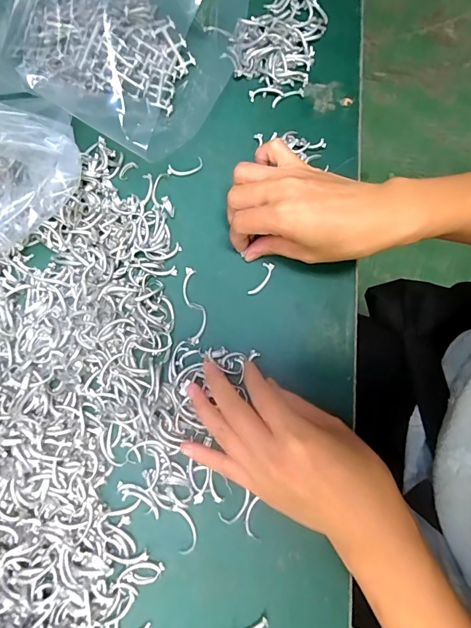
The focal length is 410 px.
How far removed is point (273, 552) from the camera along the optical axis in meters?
0.296

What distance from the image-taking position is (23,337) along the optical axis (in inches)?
12.82

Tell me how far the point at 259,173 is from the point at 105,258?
14.0 centimetres

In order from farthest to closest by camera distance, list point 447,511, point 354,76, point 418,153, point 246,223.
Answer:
point 418,153, point 354,76, point 447,511, point 246,223

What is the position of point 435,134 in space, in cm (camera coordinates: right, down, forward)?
(56.0, -50.5, 111.7)

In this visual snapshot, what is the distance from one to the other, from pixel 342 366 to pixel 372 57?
4.134ft

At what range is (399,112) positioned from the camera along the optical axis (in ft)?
3.757

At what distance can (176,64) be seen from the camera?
35.7 cm

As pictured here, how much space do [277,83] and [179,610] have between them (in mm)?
415

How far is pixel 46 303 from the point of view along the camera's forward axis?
32.4cm

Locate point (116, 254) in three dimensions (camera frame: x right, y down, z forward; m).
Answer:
(-0.096, -0.049, 0.328)

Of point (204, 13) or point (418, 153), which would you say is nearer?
point (204, 13)

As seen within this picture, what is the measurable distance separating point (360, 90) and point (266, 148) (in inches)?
5.10

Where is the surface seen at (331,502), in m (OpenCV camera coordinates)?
(0.055, 0.107, 0.247)

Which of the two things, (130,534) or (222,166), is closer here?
(130,534)

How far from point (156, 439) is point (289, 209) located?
0.619ft

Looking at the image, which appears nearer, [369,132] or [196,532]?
[196,532]

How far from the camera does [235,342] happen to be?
1.056ft

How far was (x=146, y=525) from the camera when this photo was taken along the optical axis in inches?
11.87

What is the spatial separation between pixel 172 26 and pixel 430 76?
45.56 inches

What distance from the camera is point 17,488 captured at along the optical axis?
293 mm

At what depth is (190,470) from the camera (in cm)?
30.5

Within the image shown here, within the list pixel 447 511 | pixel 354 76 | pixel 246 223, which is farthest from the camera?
pixel 354 76
